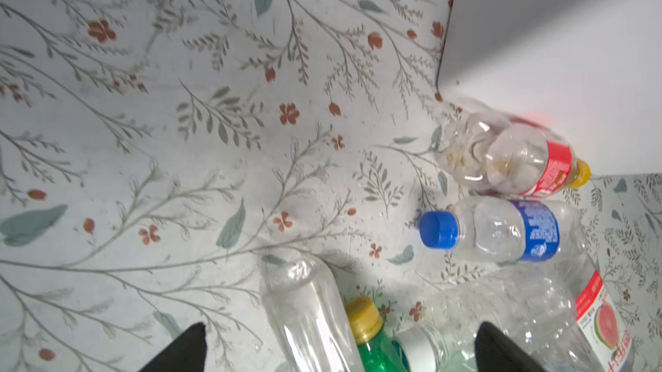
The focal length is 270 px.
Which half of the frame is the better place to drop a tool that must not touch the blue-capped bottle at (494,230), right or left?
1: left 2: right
1

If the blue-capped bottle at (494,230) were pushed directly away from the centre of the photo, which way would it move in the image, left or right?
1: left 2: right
2

